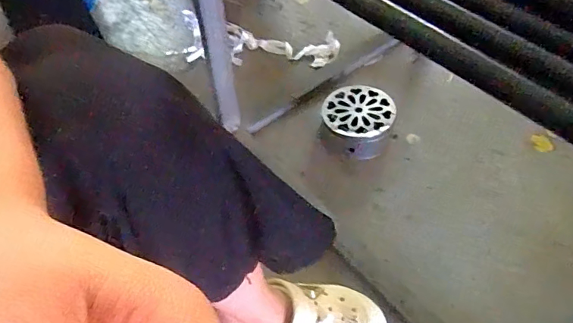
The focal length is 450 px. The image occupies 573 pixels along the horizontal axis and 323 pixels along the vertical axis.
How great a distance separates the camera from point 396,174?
824mm

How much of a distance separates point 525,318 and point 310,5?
31.66 inches

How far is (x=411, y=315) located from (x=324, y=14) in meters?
0.714

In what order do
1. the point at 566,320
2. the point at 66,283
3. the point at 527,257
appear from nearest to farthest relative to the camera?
the point at 66,283 < the point at 566,320 < the point at 527,257

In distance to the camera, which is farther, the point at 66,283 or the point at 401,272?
the point at 401,272

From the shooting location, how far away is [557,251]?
0.730 m

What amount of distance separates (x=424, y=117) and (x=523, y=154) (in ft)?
0.624

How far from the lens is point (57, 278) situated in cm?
11.6

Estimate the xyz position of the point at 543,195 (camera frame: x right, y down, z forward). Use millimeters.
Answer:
(451, 59, 790)

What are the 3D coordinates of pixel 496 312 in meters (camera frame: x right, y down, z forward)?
(0.310, 0.224, 0.667)

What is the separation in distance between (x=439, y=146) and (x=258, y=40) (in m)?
0.463

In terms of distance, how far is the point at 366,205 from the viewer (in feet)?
2.540

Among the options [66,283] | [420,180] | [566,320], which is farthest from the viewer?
[420,180]

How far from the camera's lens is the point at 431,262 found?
0.721 m

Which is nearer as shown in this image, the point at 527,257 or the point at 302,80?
the point at 527,257

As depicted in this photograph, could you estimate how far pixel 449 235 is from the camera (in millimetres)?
753

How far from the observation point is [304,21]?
1071mm

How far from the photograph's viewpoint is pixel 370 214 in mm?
765

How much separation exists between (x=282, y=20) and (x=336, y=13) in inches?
5.12

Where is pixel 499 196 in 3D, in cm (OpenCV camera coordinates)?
(37.4, 6.2, 79.1)

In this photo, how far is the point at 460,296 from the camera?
684mm

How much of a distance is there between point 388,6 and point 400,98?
0.671m

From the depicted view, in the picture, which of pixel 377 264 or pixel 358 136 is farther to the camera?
pixel 358 136
